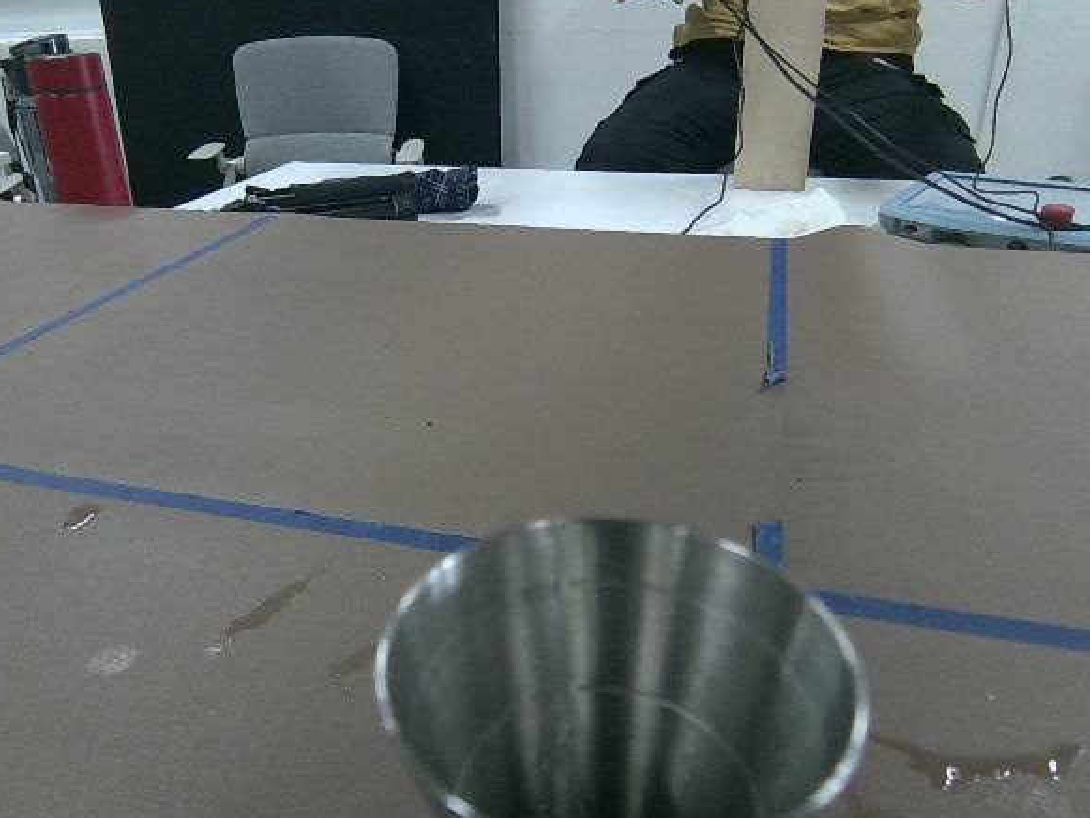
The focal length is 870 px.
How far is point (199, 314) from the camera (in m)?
0.52
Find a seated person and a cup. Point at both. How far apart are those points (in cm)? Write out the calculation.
Seated person: pixel (862, 106), depth ≈ 135.8 cm
Cup: pixel (621, 683), depth ≈ 14.9 cm
Offset across the image ≈ 75.8 cm
Depth offset = 135.8 − 14.9 = 120.9 cm
Total distance = √(offset across the image² + depth offset²) = √(75.8² + 120.9²) = 142.7 cm
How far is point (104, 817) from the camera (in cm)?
21.0
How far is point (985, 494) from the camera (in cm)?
32.1
